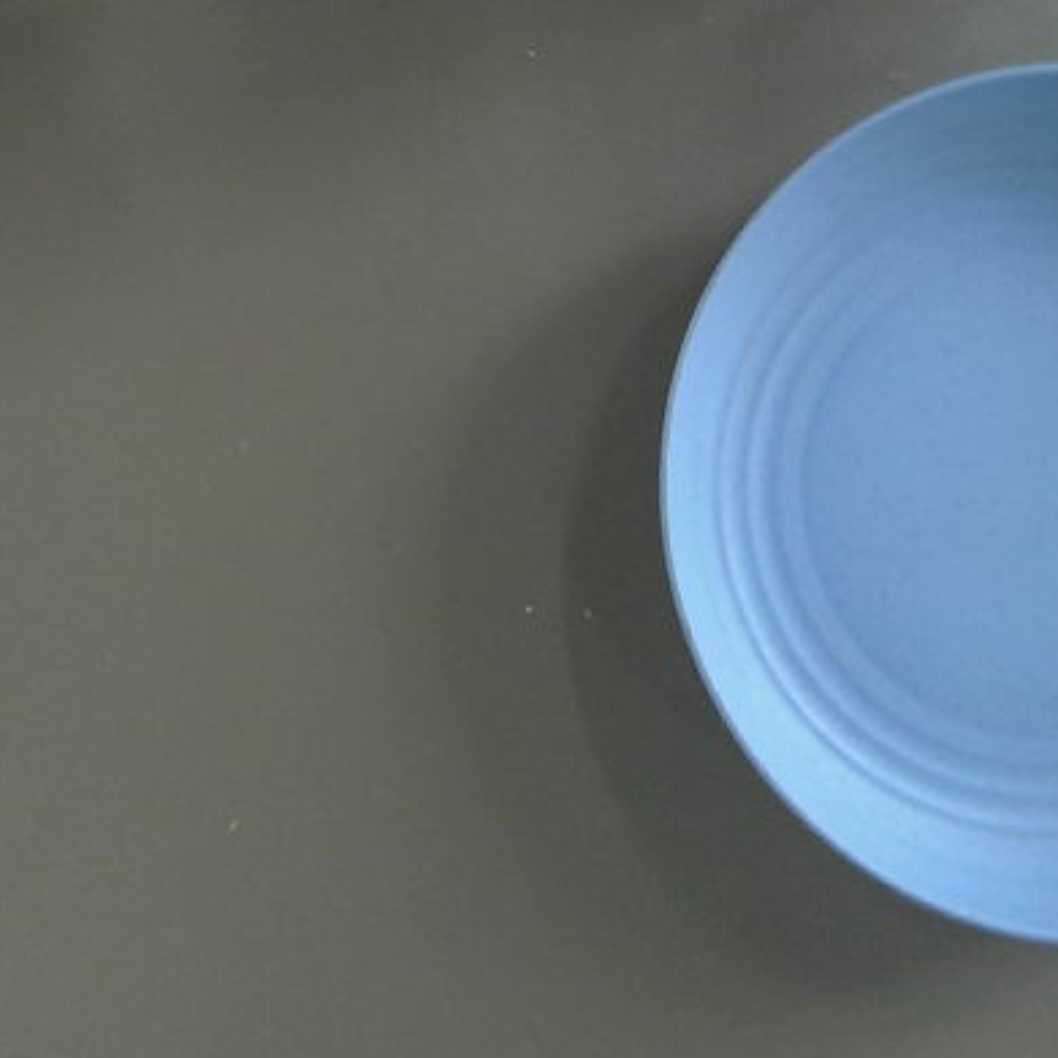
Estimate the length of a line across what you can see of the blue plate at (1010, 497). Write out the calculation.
Real size ≈ 21.2 cm
Edge pixels: (983, 74), (983, 926)
Size in pixels = 926 - 74 = 852 px
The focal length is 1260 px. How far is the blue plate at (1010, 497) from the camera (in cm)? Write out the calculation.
Distance from the camera = focal length × real size / size in pixels = 1260 × 21.2 / 852 = 31.4 cm
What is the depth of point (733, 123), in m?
0.34
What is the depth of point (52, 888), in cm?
31.6
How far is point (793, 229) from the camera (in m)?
0.33
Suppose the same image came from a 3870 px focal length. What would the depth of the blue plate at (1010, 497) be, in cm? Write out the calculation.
Distance from the camera = focal length × real size / size in pixels = 3870 × 21.2 / 852 = 96.3 cm
